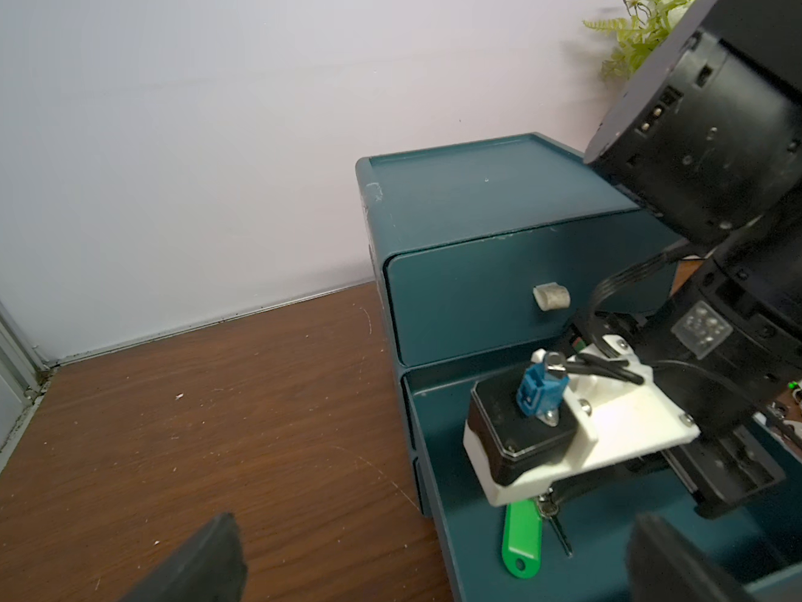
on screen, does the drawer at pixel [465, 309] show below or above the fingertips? In the camera image, the drawer at pixel [465, 309] is above the fingertips.
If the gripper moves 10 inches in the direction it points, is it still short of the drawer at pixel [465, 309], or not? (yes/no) no
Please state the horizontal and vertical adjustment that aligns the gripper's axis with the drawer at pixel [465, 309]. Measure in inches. Move 0.8 inches right and 1.2 inches down.
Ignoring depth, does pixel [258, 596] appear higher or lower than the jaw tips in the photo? Pixel [258, 596] is lower in the photo.
